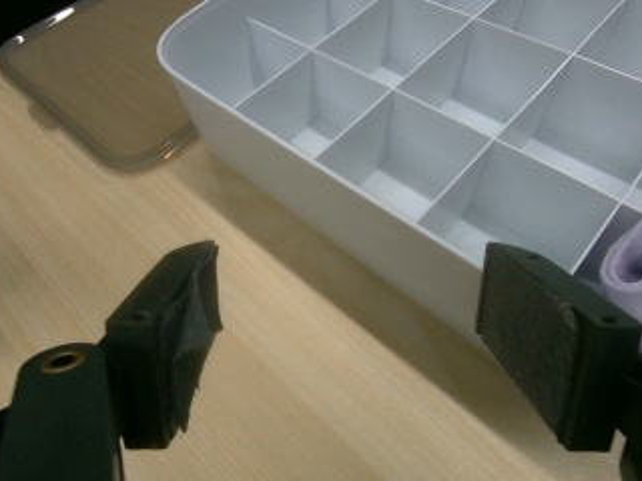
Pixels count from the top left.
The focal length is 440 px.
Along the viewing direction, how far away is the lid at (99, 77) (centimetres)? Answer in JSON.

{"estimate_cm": 35.8}

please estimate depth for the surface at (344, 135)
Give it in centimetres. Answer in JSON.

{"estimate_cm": 22.6}

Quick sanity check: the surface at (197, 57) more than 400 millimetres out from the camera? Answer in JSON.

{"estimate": false}

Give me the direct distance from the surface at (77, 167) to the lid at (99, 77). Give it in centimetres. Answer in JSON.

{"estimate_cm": 9.9}

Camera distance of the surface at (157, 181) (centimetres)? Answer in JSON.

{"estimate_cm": 29.3}

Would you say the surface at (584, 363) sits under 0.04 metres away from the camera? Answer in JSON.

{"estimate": false}

